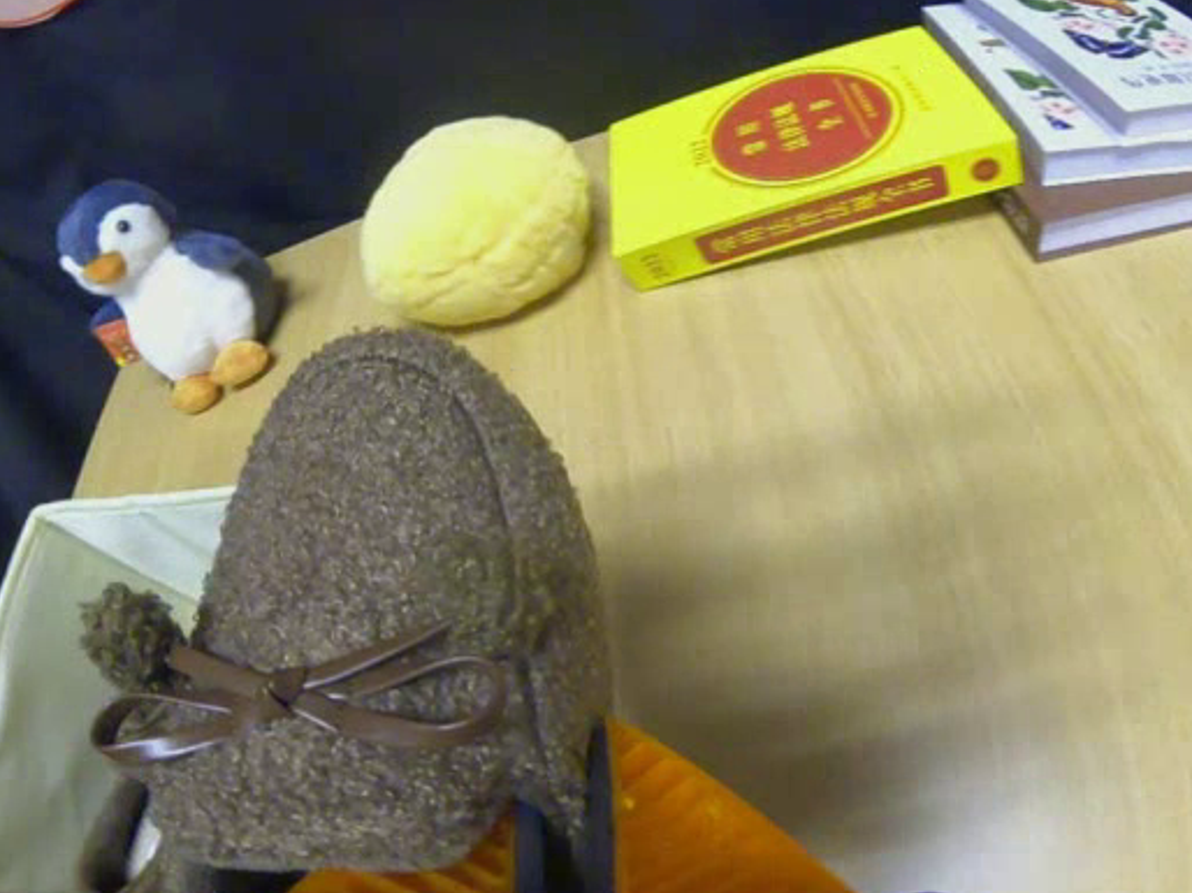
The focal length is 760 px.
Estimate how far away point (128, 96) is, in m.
0.640
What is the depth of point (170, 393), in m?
0.649
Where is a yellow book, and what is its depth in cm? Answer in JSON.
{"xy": [852, 138], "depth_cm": 42.4}
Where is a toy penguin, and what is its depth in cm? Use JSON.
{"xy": [191, 288], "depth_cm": 55.0}
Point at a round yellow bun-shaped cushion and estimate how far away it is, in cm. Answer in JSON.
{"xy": [481, 200], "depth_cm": 45.1}
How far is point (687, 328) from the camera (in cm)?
46.1
